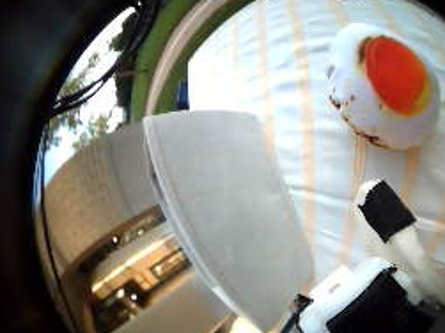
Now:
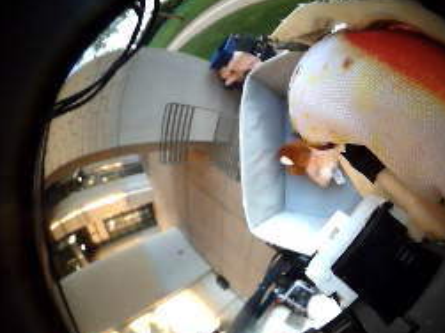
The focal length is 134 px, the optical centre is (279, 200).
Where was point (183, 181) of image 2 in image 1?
hidden
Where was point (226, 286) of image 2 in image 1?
hidden
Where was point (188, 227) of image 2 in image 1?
hidden
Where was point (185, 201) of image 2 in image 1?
hidden
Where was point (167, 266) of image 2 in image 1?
[216, 294]
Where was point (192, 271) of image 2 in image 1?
hidden
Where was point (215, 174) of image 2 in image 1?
hidden
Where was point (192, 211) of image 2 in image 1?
hidden
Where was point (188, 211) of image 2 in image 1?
hidden
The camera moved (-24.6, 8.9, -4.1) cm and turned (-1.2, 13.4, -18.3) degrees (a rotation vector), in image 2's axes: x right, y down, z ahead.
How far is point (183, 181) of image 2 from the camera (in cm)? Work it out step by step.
In image 1: hidden, so can't triangulate
Estimated depth: about 244.7 cm
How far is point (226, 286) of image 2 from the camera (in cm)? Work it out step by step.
In image 1: hidden, so can't triangulate
Estimated depth: about 252.6 cm
